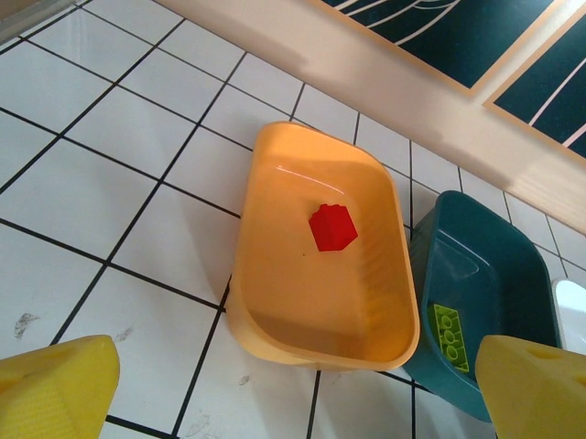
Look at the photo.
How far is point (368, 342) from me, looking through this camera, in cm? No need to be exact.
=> 34 cm
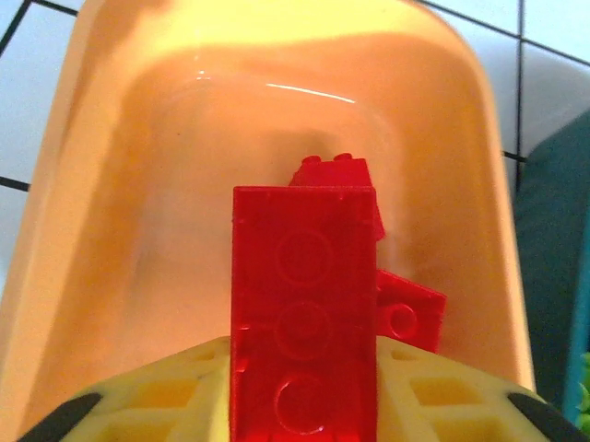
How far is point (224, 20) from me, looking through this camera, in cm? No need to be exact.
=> 16 cm
